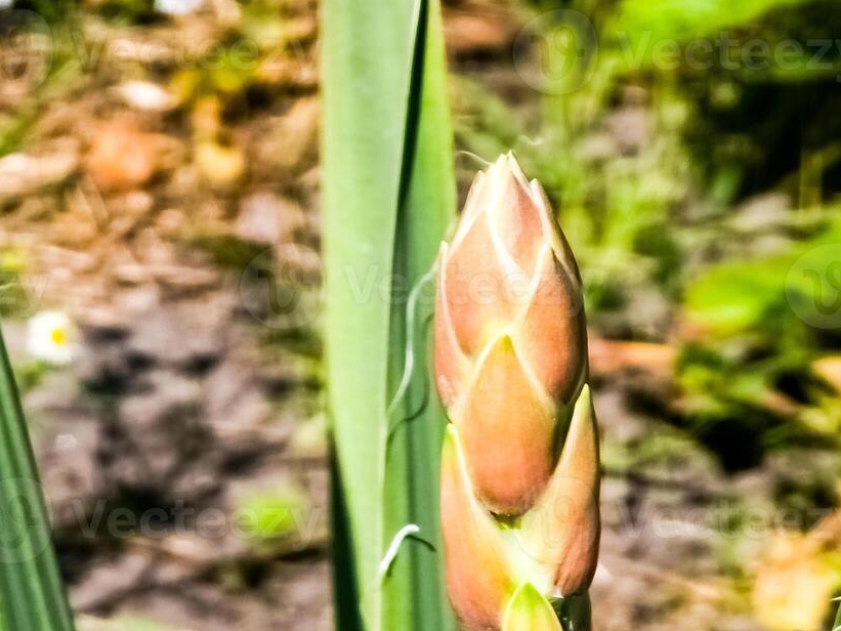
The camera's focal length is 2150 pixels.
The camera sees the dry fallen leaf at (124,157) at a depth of 78 centimetres.
